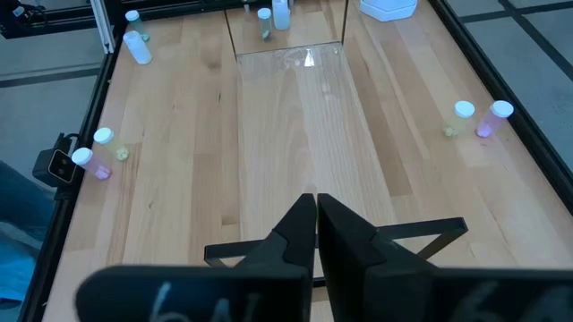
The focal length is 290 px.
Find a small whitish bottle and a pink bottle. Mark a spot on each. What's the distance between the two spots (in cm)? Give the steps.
Small whitish bottle: at (104, 138), depth ≈ 44.4 cm
Pink bottle: at (84, 159), depth ≈ 42.8 cm
Gap in the image plane ≈ 3.8 cm
Depth gap = 44.4 - 42.8 = 1.6 cm
Distance = √(gap in the image plane² + depth gap²) = √(3.8² + 1.6²) = 4.1 cm
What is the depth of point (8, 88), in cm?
177.0
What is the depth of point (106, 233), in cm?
42.4
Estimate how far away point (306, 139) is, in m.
0.433
